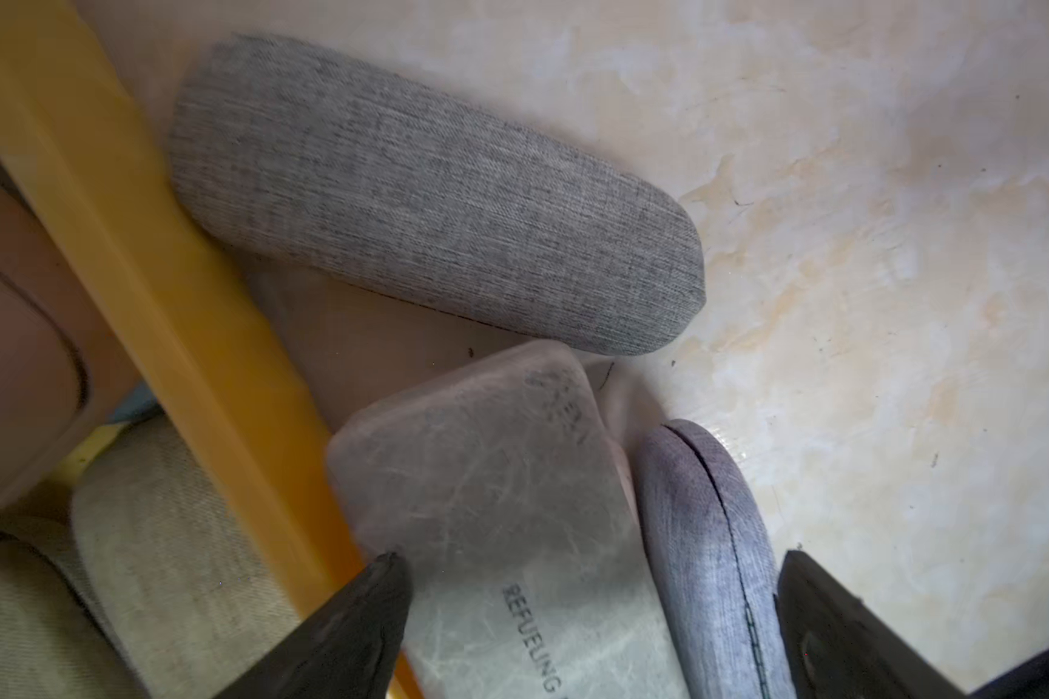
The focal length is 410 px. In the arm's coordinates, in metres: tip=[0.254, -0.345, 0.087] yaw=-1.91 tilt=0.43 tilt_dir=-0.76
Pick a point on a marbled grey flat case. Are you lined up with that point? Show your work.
Marbled grey flat case: pixel (502, 517)
Spot straight below the gripper: (575, 553)
Gap right in the picture ≈ -0.018 m
Gap up in the picture ≈ 0.012 m
Picture right, in the arm's axes = (cos(yaw), sin(yaw)) = (cos(-1.91), sin(-1.91)) = (-0.333, -0.943)
Picture up, in the arm's axes = (-sin(yaw), cos(yaw)) = (0.943, -0.333)
Move = gap right · picture right + gap up · picture up = -0.018 · (-0.333, -0.943) + 0.012 · (0.943, -0.333) = (0.017, 0.013) m
Goal = tip + move = (0.254, -0.345) + (0.017, 0.013) = (0.271, -0.332) m
Length of the move = √(0.017² + 0.013²) = 0.021 m
Lined up (within 0.02 m)? 0.021 ≥ 0.02, so no
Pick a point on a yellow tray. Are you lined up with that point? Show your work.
Yellow tray: pixel (155, 251)
Spot straight below the gripper: (575, 553)
Gap right in the picture ≈ -0.092 m
Gap up in the picture ≈ 0.071 m
Picture right, in the arm's axes = (cos(yaw), sin(yaw)) = (cos(-1.91), sin(-1.91)) = (-0.333, -0.943)
Picture up, in the arm's axes = (-sin(yaw), cos(yaw)) = (0.943, -0.333)
Move = gap right · picture right + gap up · picture up = -0.092 · (-0.333, -0.943) + 0.071 · (0.943, -0.333) = (0.098, 0.063) m
Goal = tip + move = (0.254, -0.345) + (0.098, 0.063) = (0.352, -0.282) m
Length of the move = √(0.098² + 0.063²) = 0.117 m
Lined up (within 0.02 m)? 0.117 ≥ 0.02, so no
